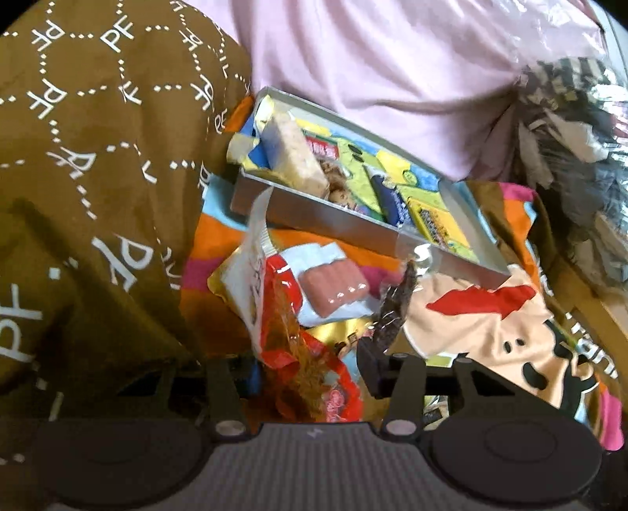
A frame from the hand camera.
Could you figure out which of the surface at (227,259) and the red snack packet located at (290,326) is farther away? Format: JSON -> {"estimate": "surface at (227,259)"}
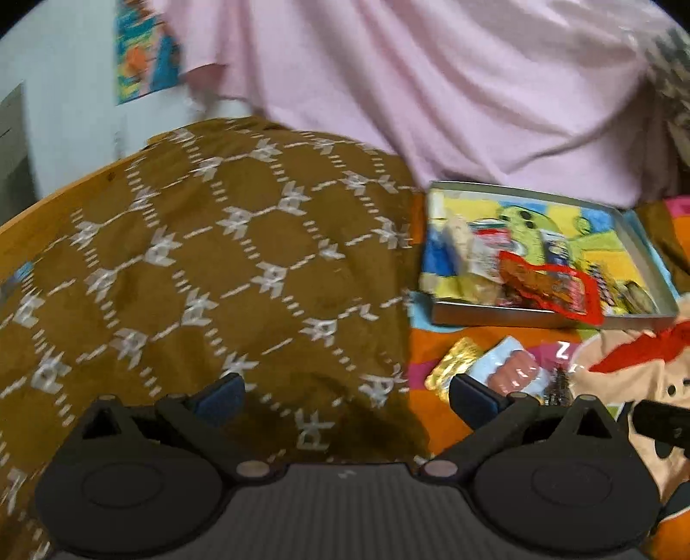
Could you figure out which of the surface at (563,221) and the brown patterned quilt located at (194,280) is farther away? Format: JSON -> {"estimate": "surface at (563,221)"}
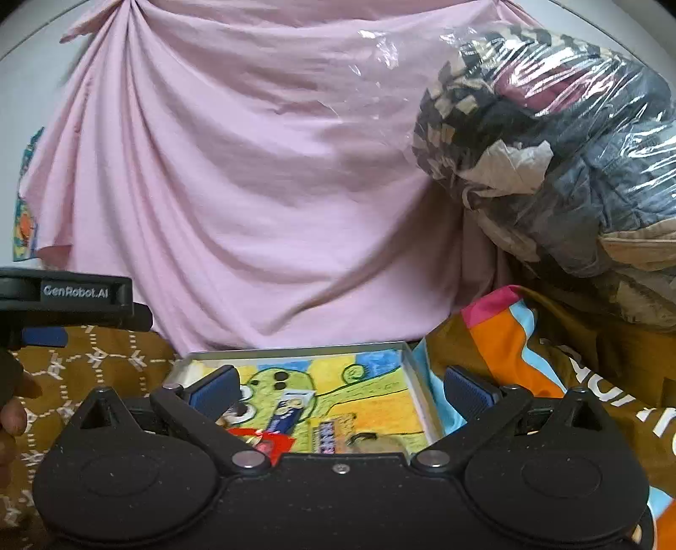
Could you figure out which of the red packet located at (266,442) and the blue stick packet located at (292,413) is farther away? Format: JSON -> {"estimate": "blue stick packet"}
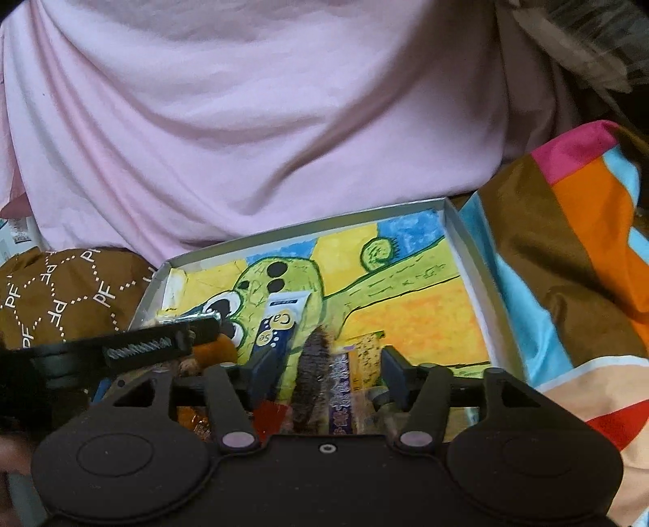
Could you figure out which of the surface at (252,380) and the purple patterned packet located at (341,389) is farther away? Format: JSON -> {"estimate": "purple patterned packet located at (341,389)"}
